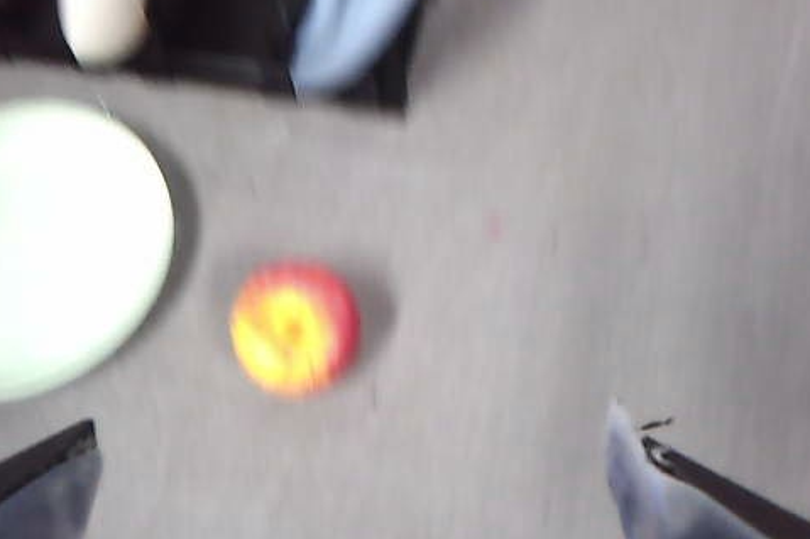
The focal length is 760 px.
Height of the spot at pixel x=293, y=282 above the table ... 6 centimeters
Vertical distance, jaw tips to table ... 30 centimeters
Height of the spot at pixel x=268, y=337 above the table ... 6 centimeters
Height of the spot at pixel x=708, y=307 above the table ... 0 centimeters
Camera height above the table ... 43 centimeters
